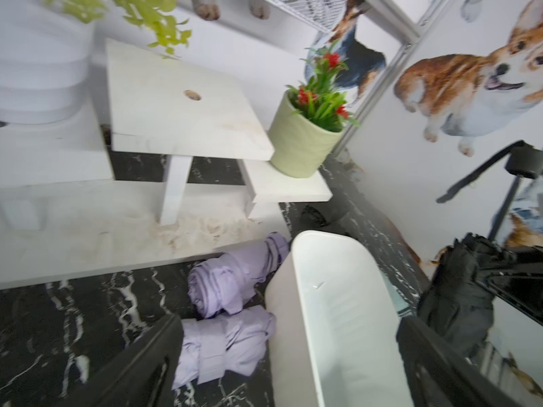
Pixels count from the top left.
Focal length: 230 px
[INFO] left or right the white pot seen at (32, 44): Left
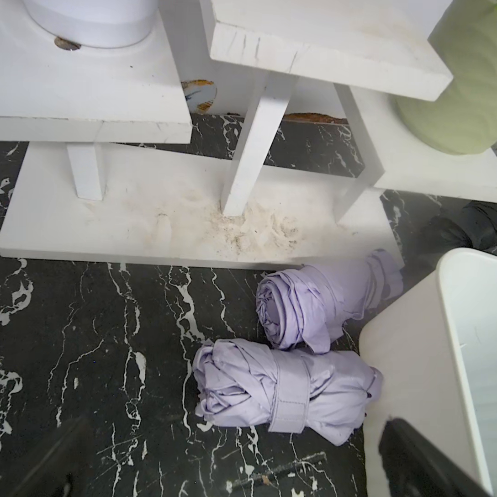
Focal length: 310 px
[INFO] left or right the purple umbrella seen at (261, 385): Right
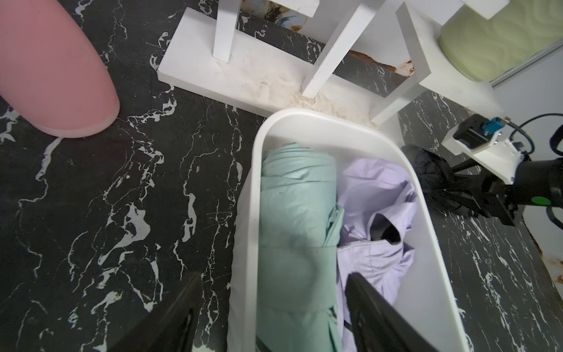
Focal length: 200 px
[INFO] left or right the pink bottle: Left
